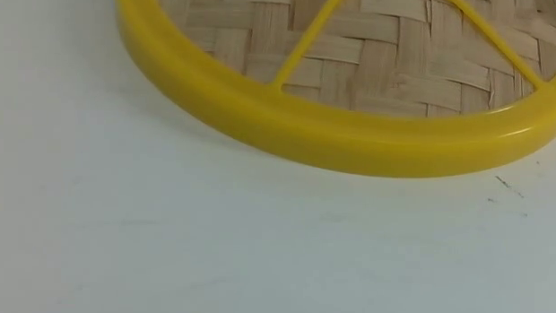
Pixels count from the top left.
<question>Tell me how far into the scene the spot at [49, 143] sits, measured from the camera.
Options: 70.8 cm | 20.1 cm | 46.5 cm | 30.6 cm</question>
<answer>30.6 cm</answer>
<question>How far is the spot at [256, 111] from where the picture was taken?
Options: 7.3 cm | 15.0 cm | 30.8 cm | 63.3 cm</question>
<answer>30.8 cm</answer>
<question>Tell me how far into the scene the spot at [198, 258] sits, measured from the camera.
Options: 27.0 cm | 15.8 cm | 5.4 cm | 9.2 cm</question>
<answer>27.0 cm</answer>
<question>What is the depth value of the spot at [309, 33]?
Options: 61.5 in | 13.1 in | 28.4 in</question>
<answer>13.1 in</answer>
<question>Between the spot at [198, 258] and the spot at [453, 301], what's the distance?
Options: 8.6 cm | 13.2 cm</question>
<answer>8.6 cm</answer>
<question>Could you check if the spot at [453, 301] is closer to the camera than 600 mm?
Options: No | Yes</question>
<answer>Yes</answer>
